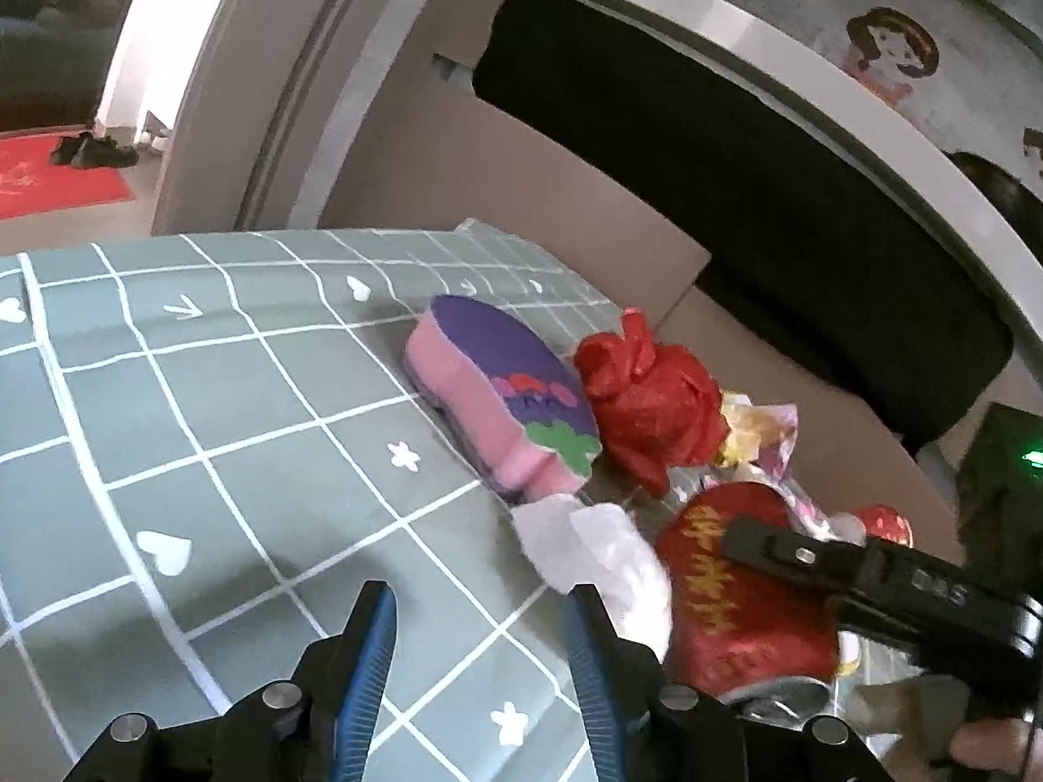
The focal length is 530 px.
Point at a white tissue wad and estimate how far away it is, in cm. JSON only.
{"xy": [586, 546], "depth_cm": 17.6}
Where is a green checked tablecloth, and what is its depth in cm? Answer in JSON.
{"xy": [176, 426], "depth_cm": 14.5}
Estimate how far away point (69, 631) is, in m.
0.089
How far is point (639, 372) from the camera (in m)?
0.246
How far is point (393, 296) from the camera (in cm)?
27.2
